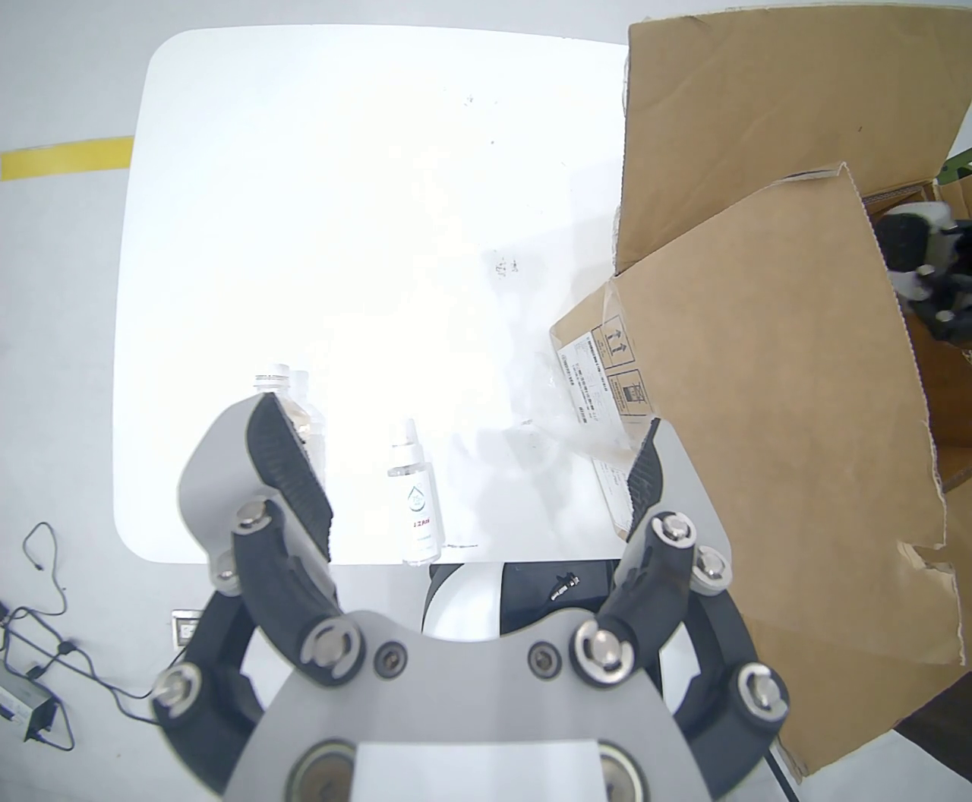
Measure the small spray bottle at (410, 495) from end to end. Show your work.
Physical span ≈ 13.3 cm
Edge pixels: (398, 425), (423, 565)
Span in the image = √((423 - 398)² + (565 - 425)²) = 142 px
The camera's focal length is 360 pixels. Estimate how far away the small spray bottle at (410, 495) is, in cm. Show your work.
Distance = focal length · physical span / span in the image = 360 · 13.3 / 142 = 33.7 cm
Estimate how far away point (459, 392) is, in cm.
38.4
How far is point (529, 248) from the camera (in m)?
0.391
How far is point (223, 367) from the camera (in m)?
0.367
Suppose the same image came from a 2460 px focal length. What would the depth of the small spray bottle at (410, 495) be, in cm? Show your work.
Distance = focal length · physical span / span in the image = 2460 · 13.3 / 142 = 230.4 cm
